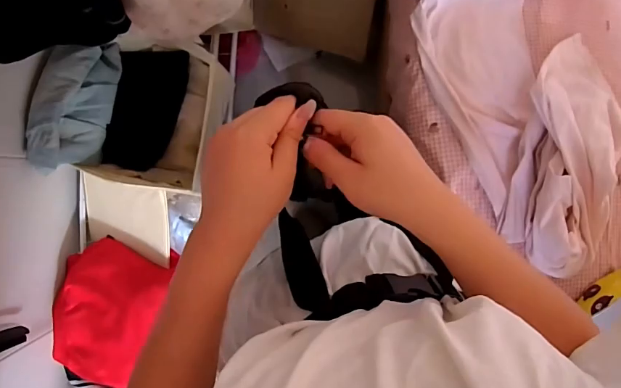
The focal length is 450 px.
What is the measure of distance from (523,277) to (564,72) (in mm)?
527

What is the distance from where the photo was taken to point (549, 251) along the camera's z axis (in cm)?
60.7

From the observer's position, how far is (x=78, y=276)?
0.881 meters

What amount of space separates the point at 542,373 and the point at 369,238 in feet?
0.792

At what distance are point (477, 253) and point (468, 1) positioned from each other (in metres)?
0.581

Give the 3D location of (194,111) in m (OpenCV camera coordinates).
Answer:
(-0.237, -0.174, 0.886)

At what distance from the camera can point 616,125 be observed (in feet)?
1.994

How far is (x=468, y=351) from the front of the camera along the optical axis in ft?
0.632

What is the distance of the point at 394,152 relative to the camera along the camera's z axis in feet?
0.961

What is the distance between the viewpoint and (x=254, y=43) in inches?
48.15

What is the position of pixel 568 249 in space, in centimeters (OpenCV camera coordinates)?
(38.7, 7.2, 58.3)

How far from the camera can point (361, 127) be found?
0.297 meters

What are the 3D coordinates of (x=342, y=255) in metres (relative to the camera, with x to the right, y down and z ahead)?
(0.029, 0.056, 0.406)

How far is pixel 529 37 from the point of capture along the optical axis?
713 millimetres

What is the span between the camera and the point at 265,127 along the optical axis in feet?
0.937

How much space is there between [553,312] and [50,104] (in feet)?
2.933
